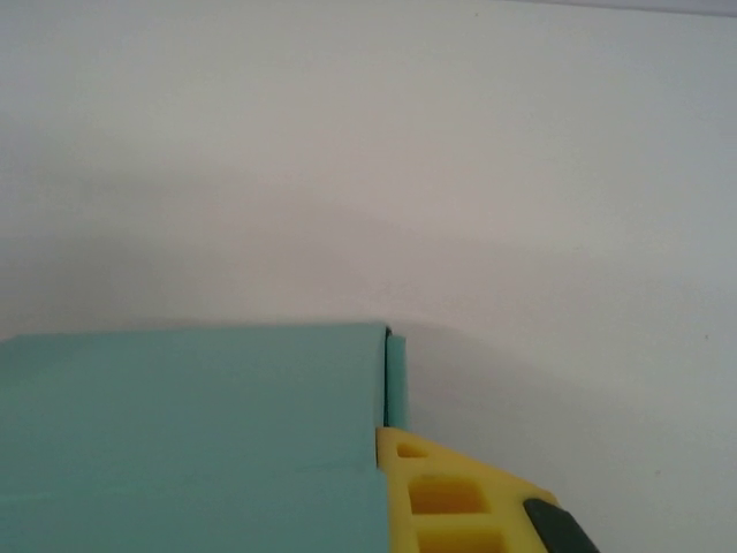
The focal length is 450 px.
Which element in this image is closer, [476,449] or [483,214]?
[476,449]

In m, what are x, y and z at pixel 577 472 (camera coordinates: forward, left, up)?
(0.162, -0.075, -0.072)

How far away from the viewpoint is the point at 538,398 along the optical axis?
179 millimetres

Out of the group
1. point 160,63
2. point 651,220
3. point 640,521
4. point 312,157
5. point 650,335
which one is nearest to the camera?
point 640,521

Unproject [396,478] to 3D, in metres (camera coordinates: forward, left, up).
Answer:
(0.070, -0.004, -0.032)

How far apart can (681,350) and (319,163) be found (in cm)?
20.7

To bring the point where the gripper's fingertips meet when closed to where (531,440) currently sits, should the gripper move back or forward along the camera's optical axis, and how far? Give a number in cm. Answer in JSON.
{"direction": "forward", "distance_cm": 7.6}

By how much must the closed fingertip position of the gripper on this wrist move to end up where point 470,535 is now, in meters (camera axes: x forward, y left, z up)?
(-0.035, -0.012, 0.002)

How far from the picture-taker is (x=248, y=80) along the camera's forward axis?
331mm

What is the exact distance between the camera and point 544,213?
0.780 ft

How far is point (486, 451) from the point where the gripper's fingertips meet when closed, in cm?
9.1

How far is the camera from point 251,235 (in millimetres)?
238

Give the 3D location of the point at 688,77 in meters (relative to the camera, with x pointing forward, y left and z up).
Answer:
(0.306, -0.219, 0.136)

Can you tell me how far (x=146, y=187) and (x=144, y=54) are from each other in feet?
0.55

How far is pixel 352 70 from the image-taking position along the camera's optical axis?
33.1 centimetres

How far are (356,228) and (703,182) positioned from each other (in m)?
0.19

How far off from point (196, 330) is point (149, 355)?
0.083ft

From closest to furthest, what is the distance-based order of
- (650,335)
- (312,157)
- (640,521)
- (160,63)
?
(640,521)
(650,335)
(312,157)
(160,63)

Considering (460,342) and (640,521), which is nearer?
(640,521)

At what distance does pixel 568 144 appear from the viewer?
0.27 m

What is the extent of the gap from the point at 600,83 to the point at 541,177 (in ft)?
0.37

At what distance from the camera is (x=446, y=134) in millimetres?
281

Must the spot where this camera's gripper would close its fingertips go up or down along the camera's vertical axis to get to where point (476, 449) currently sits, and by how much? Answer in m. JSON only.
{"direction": "down", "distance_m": 0.030}

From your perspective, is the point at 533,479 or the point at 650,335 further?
the point at 650,335

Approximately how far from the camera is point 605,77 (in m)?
0.31

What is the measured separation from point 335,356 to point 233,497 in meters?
0.12

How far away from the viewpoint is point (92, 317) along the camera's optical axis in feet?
0.69
